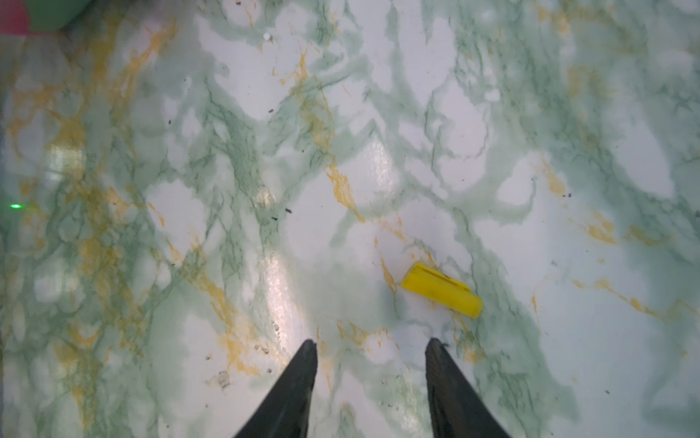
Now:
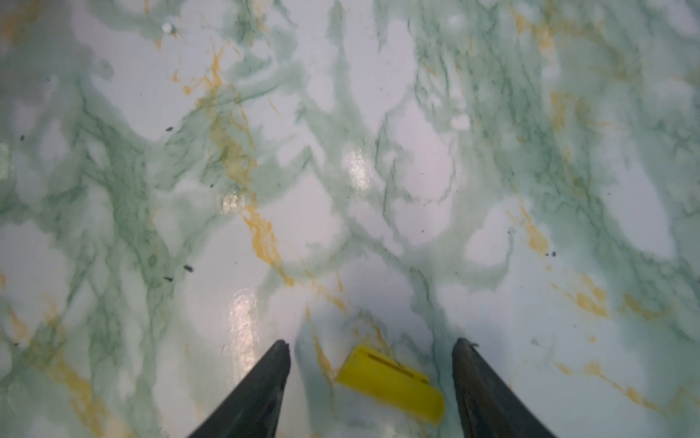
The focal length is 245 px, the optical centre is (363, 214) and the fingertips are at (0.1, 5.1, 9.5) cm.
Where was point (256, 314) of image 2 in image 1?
[338, 243]
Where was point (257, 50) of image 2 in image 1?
[333, 48]
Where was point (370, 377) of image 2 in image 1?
[426, 283]
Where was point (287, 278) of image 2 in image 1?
[360, 217]
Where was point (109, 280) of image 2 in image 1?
[233, 220]
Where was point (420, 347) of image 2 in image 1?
[462, 267]
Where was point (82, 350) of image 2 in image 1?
[217, 269]
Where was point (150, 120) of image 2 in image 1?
[257, 105]
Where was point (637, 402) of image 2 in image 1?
[640, 310]
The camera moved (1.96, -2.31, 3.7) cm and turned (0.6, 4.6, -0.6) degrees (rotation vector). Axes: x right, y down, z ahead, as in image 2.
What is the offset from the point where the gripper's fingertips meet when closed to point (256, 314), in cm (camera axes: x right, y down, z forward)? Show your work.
Match in image 1: (338, 243)
Lens distortion: small
Corrected for the turn = (338, 243) rotated by (-0.6, -4.6, 0.6) degrees = (318, 246)
Parallax in y = 246 − 314 = -68 px
Pixels from centre = 246 − 214 = 32 px
Depth = (focal length × move down − pixels from centre × move ahead) / parallax = (245 × (-2.31) − 32 × 3.7) / (-68) = (-565.95 − 118.4) / (-68) = -684.35 / (-68) = 10.1 cm
Right of the camera ≈ -4.4 cm
Down from the camera ≈ 3.9 cm
Offset = (right, down, depth) − fingertips = (-4.4, 3.9, 10.1) − (0.1, 5.1, 9.5) = (-4.5, -1.2, 0.6) cm
Between the fingers? maybe
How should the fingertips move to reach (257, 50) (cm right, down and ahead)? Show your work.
Match in image 1: (333, 48)
Lens distortion: small
Corrected for the turn = (333, 48) rotated by (-0.6, -4.6, 0.6) degrees = (315, 49)
Parallax in x = 315 − 257 = 58 px
Pixels from centre = 315 − 363 = -48 px
Depth = (focal length × move right − pixels from centre × move ahead) / parallax = (245 × 1.96 − (-48) × 3.7) / 58 = (480.2 − (-177.6)) / 58 = 657.8 / 58 = 11.3 cm
Right of the camera ≈ -4.9 cm
Down from the camera ≈ -7.1 cm
Offset = (right, down, depth) − fingertips = (-4.9, -7.1, 11.3) − (0.1, 5.1, 9.5) = (-5.0, -12.2, 1.8) cm
Between the fingers? no
